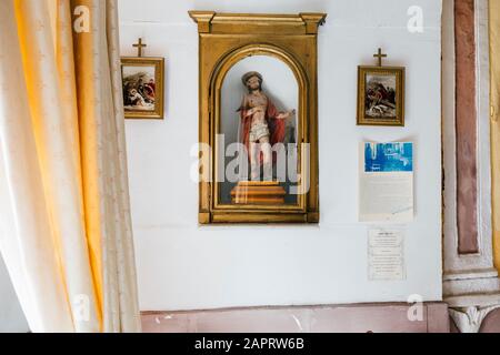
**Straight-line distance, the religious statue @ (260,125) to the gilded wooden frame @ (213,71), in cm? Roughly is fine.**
27 centimetres

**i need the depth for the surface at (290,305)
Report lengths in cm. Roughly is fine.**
259 centimetres

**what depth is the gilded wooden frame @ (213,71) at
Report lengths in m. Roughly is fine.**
2.59 metres

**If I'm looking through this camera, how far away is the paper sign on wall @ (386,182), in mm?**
2635 millimetres

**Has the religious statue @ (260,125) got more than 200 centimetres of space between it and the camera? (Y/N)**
Y

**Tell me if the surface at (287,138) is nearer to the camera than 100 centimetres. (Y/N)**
N

